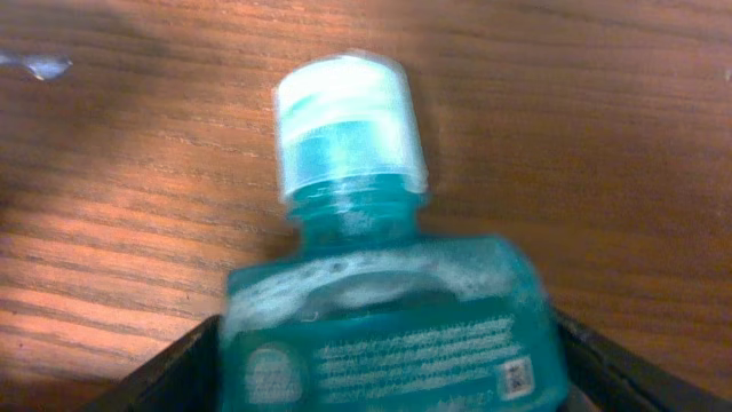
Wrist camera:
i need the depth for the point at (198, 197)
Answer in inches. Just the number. 4.2
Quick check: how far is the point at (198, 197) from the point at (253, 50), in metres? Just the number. 0.049
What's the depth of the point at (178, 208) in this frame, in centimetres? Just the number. 10.6
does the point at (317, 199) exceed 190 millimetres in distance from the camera no
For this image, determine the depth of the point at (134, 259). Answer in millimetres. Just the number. 103
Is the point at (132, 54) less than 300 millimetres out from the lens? yes
